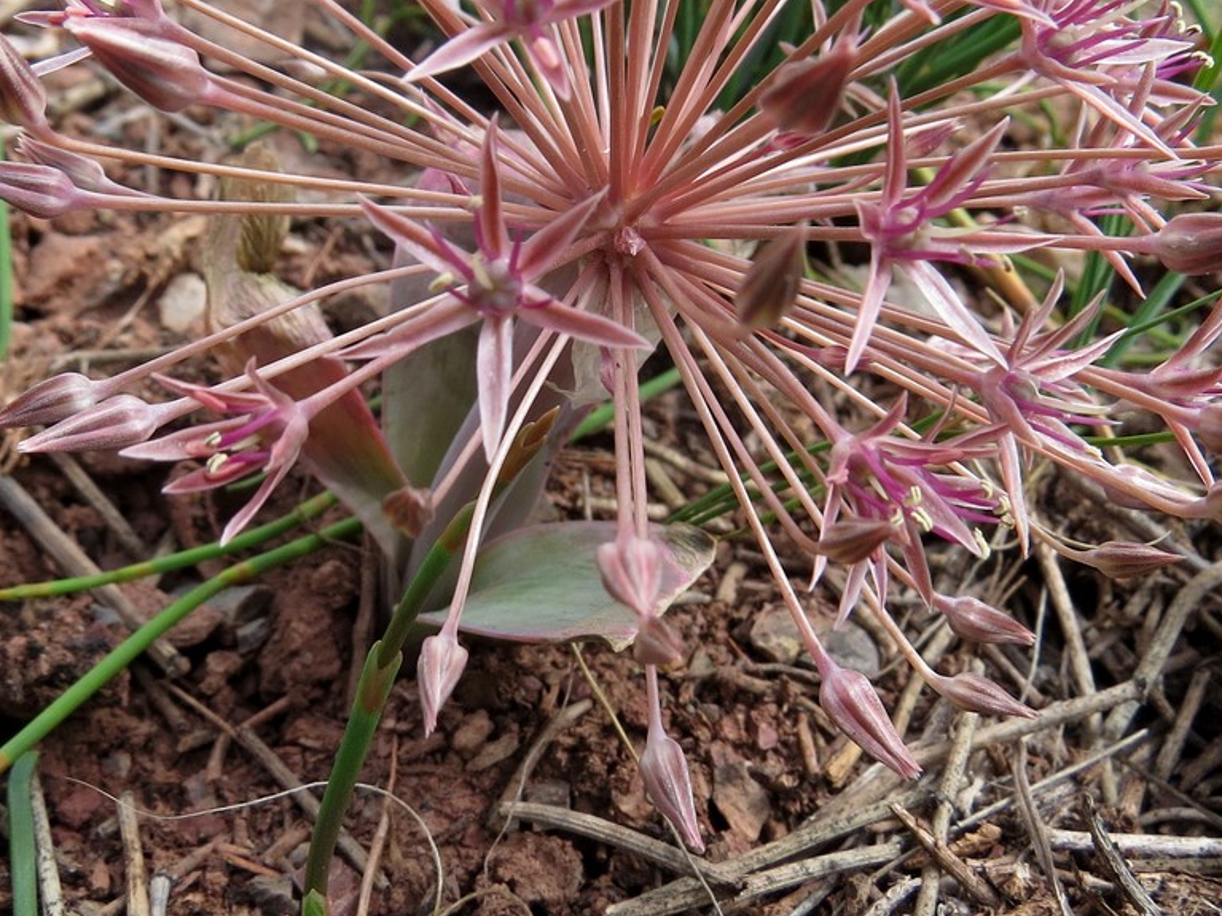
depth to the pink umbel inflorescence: 13.6 cm.
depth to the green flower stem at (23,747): 14.2 cm.
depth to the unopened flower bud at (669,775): 12.2 cm.
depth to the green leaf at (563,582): 13.2 cm.
